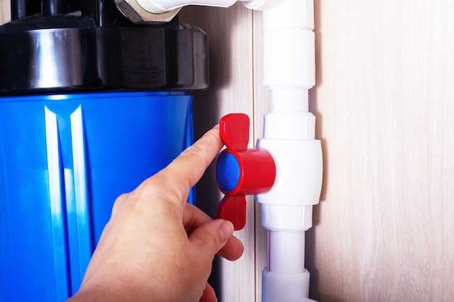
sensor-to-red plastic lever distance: 42 cm
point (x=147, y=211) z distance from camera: 38 cm
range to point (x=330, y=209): 44 cm
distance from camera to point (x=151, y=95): 45 cm
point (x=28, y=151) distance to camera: 44 cm
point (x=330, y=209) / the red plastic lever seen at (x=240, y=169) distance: 6 cm
